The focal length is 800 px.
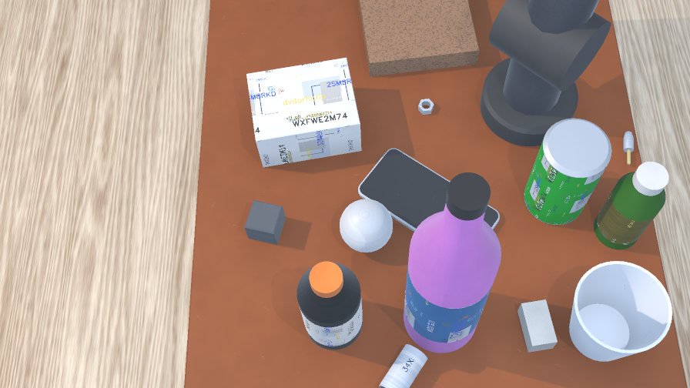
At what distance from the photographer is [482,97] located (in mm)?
916

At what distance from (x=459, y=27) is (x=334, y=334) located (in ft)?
1.343

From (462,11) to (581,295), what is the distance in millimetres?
377

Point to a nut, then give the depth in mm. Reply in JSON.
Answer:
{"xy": [427, 103], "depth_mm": 941}

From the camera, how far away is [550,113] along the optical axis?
0.893 metres

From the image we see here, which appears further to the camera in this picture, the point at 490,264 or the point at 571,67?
the point at 571,67

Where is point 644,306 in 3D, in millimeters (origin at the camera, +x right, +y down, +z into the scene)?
(293, 110, 782)

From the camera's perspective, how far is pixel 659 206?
0.775 meters

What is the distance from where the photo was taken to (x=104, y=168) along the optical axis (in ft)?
6.566

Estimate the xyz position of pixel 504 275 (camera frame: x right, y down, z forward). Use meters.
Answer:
(0.170, 0.086, 0.850)

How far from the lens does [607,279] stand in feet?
2.574

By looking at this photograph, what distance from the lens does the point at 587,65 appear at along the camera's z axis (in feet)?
2.712

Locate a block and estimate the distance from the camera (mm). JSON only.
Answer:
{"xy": [265, 222], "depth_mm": 851}

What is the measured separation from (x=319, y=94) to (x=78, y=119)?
135.9 cm

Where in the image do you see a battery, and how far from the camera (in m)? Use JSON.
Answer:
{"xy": [404, 368], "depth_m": 0.785}

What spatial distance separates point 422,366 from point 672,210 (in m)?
1.307

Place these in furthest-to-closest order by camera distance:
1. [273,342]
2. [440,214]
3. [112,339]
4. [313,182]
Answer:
[112,339] > [313,182] > [273,342] > [440,214]

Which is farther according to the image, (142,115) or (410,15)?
(142,115)

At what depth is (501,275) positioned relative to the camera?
0.850m

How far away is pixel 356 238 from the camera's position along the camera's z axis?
2.711 ft
